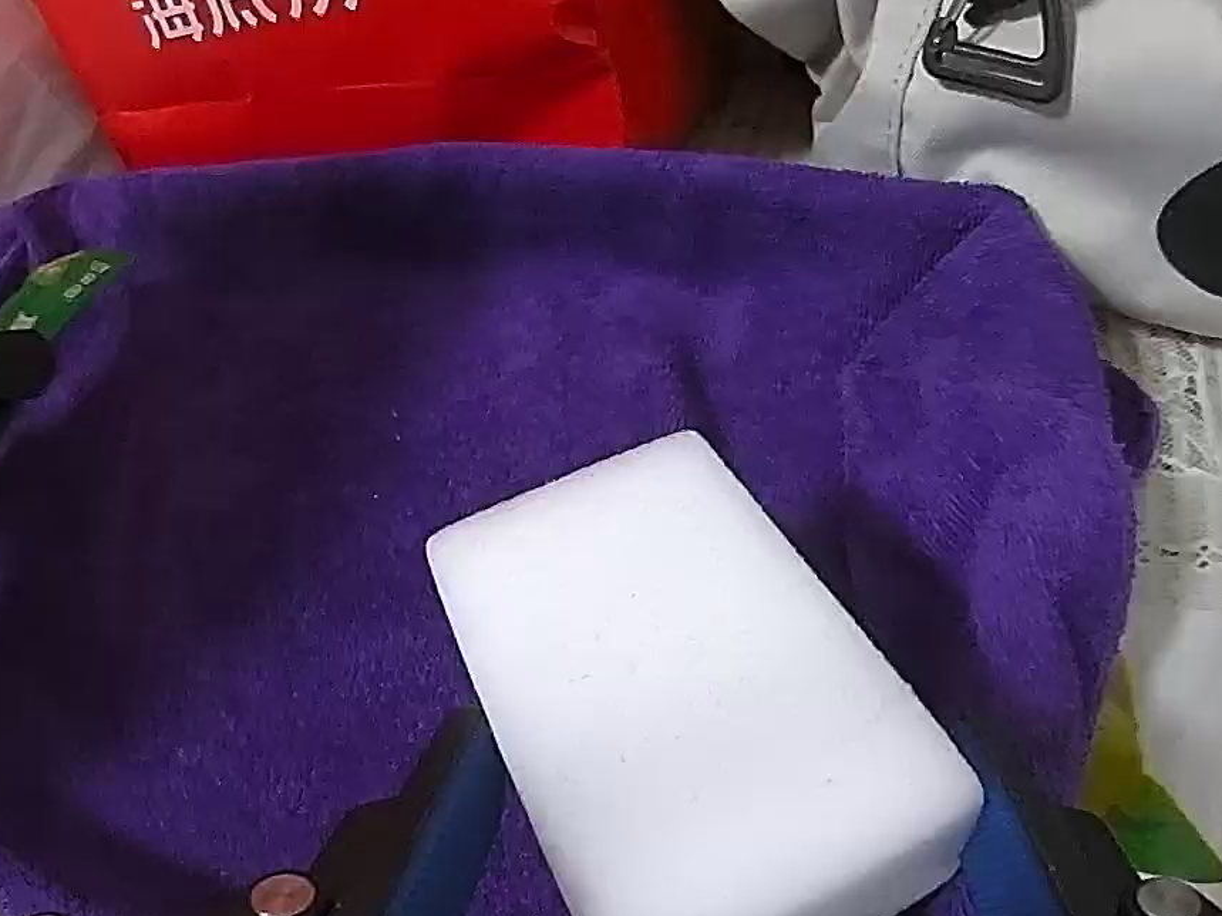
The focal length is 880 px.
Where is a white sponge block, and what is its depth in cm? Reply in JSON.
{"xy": [734, 788], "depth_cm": 9.8}
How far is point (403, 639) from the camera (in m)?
0.175
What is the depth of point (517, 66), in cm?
20.5
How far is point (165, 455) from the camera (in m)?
0.209
